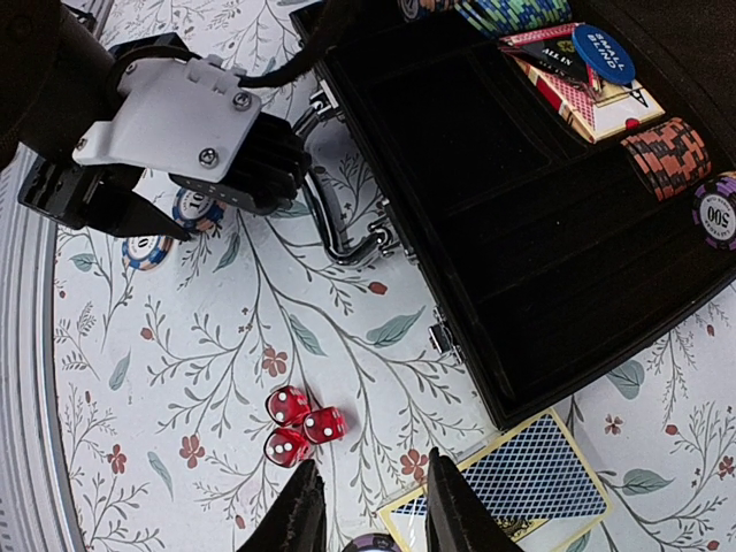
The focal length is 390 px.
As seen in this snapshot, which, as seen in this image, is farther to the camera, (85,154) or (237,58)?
(237,58)

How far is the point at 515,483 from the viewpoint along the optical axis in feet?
0.472

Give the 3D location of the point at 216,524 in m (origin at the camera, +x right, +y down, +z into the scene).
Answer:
(-0.085, 0.139, 0.175)

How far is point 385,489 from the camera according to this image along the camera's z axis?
171 mm

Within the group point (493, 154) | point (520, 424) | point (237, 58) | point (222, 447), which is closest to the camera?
point (520, 424)

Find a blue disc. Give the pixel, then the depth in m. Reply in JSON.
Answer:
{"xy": [604, 52], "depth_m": 0.185}

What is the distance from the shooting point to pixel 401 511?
149mm

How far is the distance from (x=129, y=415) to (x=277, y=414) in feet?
0.368

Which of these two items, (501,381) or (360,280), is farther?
(360,280)

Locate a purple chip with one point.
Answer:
(370, 543)

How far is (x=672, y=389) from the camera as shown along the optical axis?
15.9 centimetres

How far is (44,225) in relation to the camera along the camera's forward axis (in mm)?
269

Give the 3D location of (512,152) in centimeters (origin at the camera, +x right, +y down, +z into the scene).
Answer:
(8.2, -6.9, 20.8)

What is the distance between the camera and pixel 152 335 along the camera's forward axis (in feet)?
0.709

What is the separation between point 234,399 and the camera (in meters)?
0.196

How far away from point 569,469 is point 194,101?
0.211m

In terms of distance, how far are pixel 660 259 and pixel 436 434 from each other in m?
0.152

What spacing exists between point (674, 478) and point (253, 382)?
0.234 meters

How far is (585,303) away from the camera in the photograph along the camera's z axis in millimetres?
174
